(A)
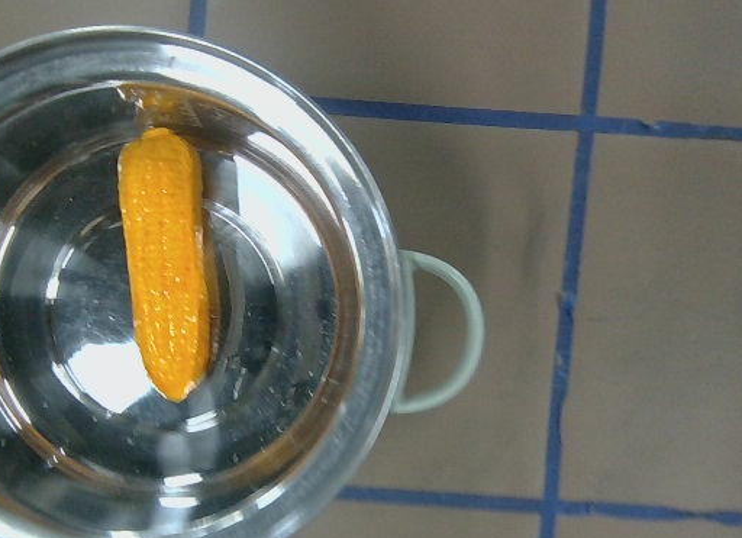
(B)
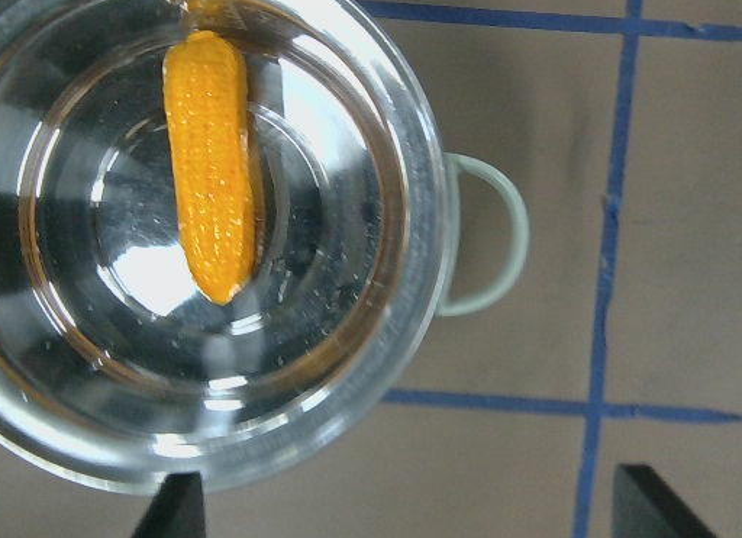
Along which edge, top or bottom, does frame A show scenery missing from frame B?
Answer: top
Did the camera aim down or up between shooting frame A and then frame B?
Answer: down
